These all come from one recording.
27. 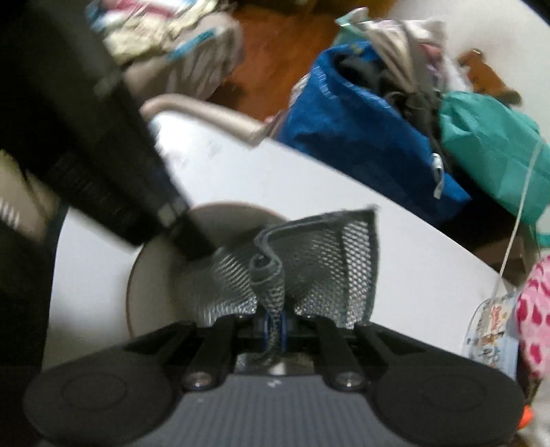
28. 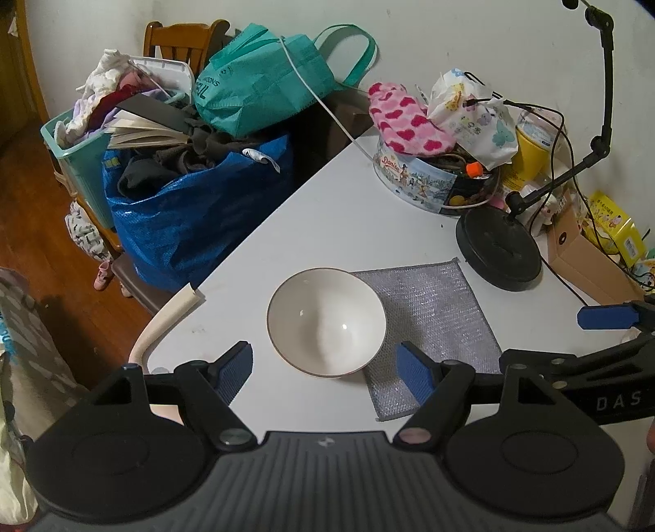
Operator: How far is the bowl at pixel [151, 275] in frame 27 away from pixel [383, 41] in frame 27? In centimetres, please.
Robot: 45.5 cm
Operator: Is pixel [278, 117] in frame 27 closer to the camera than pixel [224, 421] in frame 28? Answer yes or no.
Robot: no
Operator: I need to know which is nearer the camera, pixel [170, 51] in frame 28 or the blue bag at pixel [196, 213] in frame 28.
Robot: the blue bag at pixel [196, 213] in frame 28
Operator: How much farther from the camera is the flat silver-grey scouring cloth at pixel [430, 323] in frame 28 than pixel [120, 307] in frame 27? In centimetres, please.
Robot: 20.5 cm
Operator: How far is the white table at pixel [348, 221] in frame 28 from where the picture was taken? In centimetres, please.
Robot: 44.4 cm
